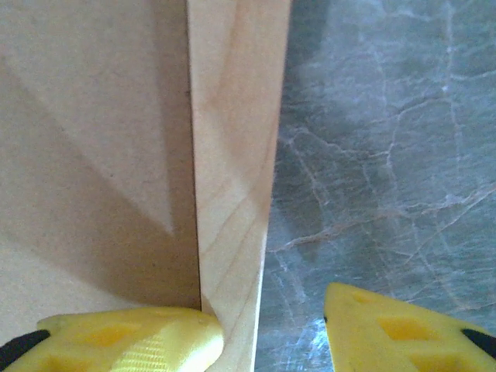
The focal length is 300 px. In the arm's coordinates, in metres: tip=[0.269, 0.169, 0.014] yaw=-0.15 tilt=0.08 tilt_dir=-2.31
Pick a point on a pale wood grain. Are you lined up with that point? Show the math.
Pale wood grain: at (236, 36)
Where the gripper would land: (252, 297)
Gap right in the picture ≈ -0.003 m
Gap up in the picture ≈ 0.072 m
Picture right, in the arm's axes = (cos(yaw), sin(yaw)) = (cos(-0.15), sin(-0.15)) = (0.989, -0.149)
Picture up, in the arm's axes = (-sin(yaw), cos(yaw)) = (0.149, 0.989)
Move = gap right × picture right + gap up × picture up = -0.003 × (0.989, -0.149) + 0.072 × (0.149, 0.989) = (0.008, 0.072) m
Target = tip + move = (0.269, 0.169) + (0.008, 0.072) = (0.277, 0.241) m
Length of the move = √(0.008² + 0.072²) = 0.072 m
Lined up (within 0.02 m)? 0.072 ≥ 0.02, so no
